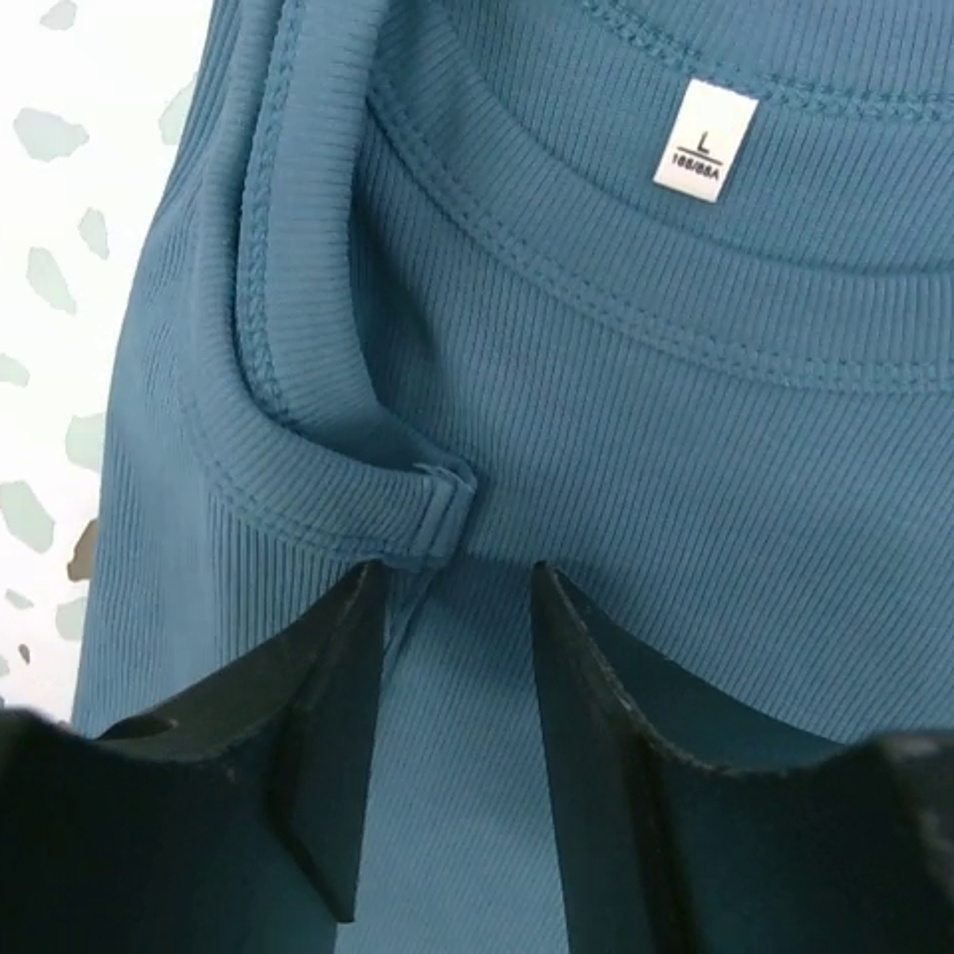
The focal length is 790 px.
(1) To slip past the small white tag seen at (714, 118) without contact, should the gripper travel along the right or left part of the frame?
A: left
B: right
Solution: A
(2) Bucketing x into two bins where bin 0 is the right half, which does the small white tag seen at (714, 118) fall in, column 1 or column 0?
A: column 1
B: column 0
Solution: B
